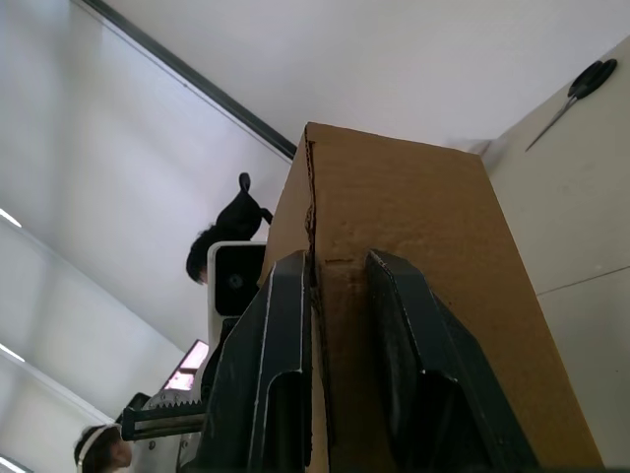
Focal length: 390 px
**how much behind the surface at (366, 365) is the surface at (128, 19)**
roughly 0.995 metres

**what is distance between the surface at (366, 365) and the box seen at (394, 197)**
roughly 0.052 metres

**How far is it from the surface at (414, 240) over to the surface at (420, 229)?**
roughly 0.005 metres

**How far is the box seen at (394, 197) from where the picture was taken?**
roughly 0.117 metres

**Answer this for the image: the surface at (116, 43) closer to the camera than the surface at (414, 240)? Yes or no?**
no

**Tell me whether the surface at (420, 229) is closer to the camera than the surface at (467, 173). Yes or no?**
yes

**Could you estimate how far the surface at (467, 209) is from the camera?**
roughly 0.126 metres

